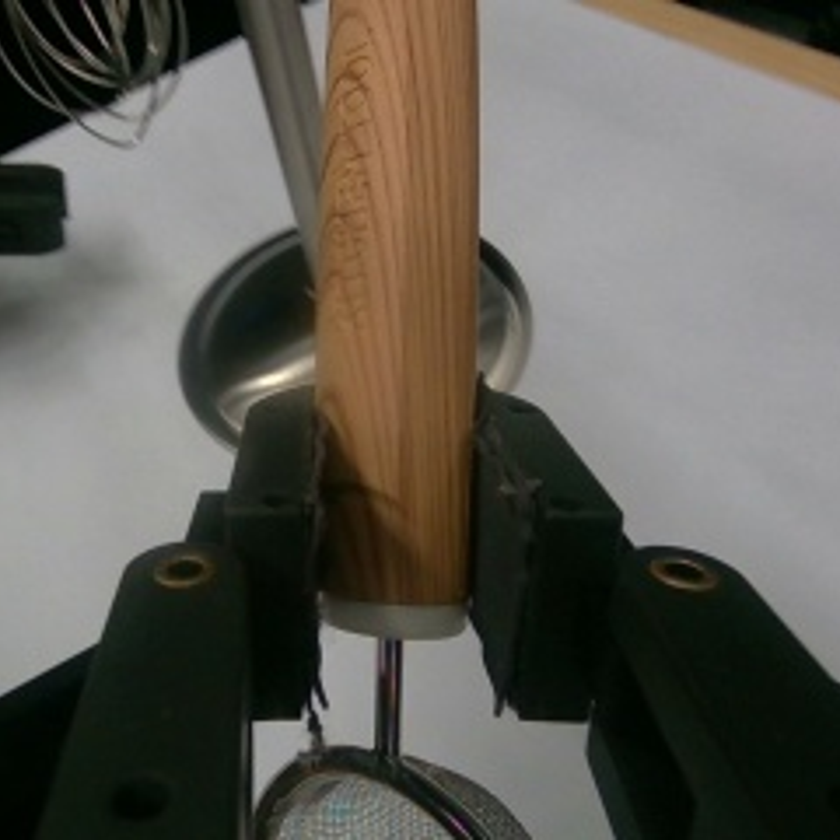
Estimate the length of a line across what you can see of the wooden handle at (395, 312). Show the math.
Real span ≈ 2.0 cm
Edge pixels: (319, 310), (473, 315)
Span in the image = √((473 − 319)² + (315 − 310)²) = 154 px
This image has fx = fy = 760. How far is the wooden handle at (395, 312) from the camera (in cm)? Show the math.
Depth = focal length × real span / span in the image = 760 × 2.0 / 154 = 9.9 cm
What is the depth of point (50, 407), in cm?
32.8
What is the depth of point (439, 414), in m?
0.095
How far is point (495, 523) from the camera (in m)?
0.087
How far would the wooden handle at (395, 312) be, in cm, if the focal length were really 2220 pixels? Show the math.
Depth = focal length × real span / span in the image = 2220 × 2.0 / 154 = 28.8 cm
